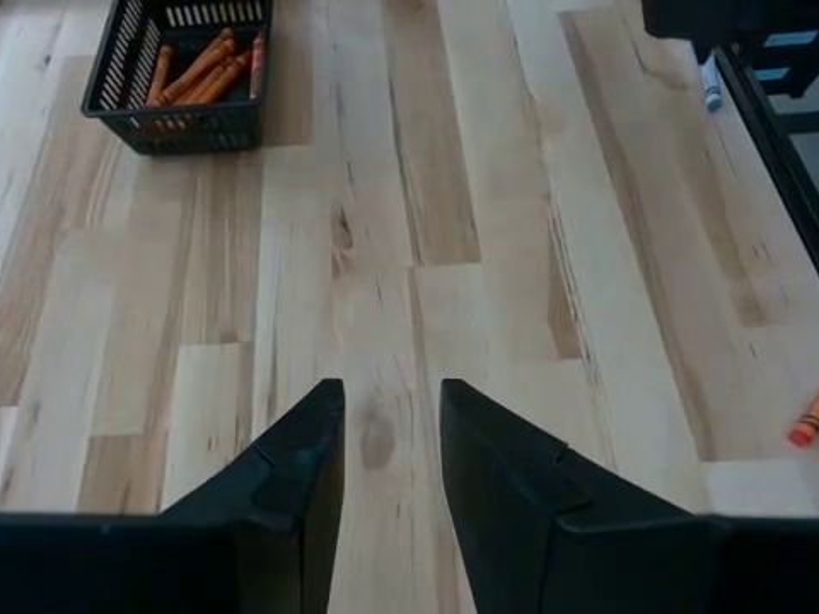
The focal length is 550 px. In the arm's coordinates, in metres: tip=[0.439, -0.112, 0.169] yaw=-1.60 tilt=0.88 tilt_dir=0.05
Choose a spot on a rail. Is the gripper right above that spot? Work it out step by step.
Rail: pixel (816, 222)
Spot straight below the gripper: (402, 538)
Error right in the image ~ 0.249 m
Error up in the image ~ 0.168 m
Image right, in the arm's axes = (cos(yaw), sin(yaw)) = (cos(-1.60), sin(-1.60)) = (-0.029, -1.000)
Image up, in the arm's axes = (-sin(yaw), cos(yaw)) = (1.000, -0.029)
Move = error right * image right + error up * image up = 0.249 * (-0.029, -1.000) + 0.168 * (1.000, -0.029) = (0.161, -0.254) m
Goal = tip + move = (0.439, -0.112) + (0.161, -0.254) = (0.600, -0.366) m
Distance to move = sqrt(0.161**2 + (-0.254)**2) = 0.301 m
Lined up (within 0.02 m)? 0.301 >= 0.02, so no
